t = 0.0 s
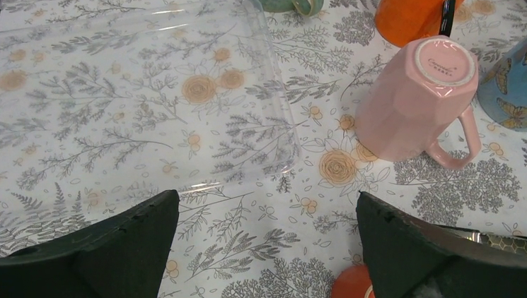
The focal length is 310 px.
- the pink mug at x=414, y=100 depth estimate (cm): 24.1
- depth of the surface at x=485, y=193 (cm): 30.7
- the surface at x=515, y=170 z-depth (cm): 31.7
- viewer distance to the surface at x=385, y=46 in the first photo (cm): 38.6
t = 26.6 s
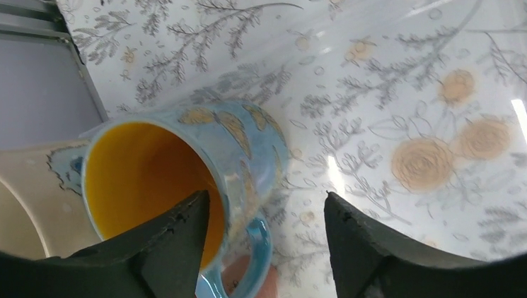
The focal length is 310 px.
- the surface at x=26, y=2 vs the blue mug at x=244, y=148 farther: surface at x=26, y=2
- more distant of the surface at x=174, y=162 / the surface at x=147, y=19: surface at x=147, y=19
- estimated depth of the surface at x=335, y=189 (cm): 23.6
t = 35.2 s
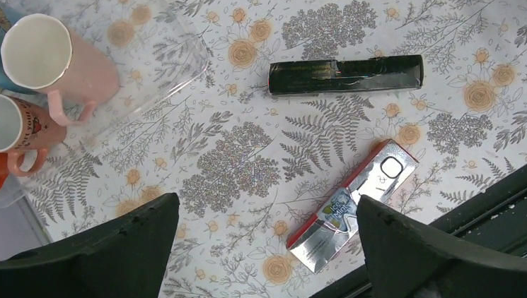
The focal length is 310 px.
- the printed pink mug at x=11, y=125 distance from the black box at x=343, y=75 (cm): 41.7
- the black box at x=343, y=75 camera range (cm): 37.2
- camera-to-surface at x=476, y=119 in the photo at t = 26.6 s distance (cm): 19.5
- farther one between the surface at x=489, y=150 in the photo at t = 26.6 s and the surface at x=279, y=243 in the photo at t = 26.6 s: surface at x=279, y=243 in the photo at t = 26.6 s
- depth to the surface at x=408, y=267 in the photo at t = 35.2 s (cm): 8.8
